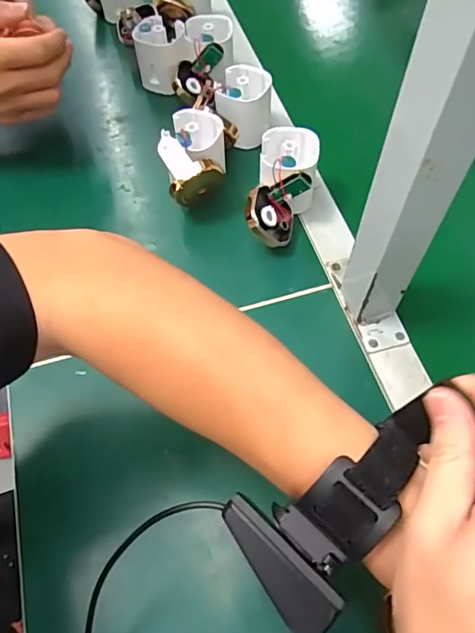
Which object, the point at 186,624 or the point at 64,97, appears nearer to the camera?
the point at 186,624

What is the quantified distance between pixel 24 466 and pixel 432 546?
313 millimetres

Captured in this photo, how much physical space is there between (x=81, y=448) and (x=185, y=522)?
102 millimetres

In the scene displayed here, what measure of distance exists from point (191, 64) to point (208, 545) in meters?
0.505

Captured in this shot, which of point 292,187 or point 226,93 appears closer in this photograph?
point 292,187

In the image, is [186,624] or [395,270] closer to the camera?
[186,624]

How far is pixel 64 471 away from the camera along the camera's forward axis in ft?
1.258

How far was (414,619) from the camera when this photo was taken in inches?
6.50

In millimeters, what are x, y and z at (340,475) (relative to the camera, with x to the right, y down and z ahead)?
(44, 68, 209)

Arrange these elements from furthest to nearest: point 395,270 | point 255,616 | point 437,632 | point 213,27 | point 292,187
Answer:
point 213,27, point 292,187, point 395,270, point 255,616, point 437,632

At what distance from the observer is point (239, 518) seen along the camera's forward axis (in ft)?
0.783

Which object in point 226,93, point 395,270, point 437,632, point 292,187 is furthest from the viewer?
point 226,93

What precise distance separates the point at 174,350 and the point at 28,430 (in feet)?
0.721

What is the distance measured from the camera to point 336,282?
17.83 inches

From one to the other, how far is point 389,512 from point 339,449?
3.2 centimetres

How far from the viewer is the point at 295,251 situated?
1.545 feet

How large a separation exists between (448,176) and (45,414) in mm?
337

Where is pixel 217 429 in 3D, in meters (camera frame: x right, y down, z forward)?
(-0.010, 0.054, 0.231)

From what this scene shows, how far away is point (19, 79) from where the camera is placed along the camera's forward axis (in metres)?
0.454

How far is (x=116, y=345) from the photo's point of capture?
23.1 cm

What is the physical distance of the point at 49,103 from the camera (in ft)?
1.585

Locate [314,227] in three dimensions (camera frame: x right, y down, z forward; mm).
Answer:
(78, -90, 494)

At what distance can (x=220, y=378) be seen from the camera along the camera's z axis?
0.221 metres
